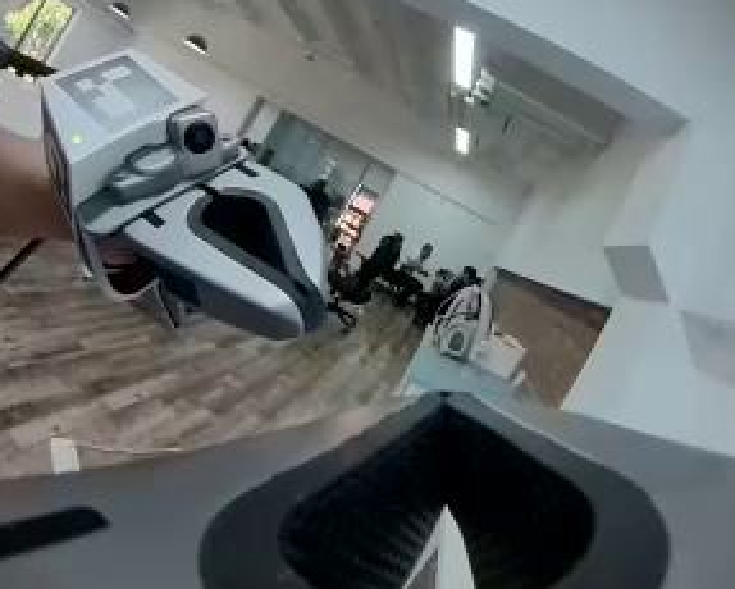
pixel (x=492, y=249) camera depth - 500 centimeters
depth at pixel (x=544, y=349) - 255 centimeters
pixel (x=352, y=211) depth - 535 centimeters
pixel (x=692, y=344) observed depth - 98 centimeters
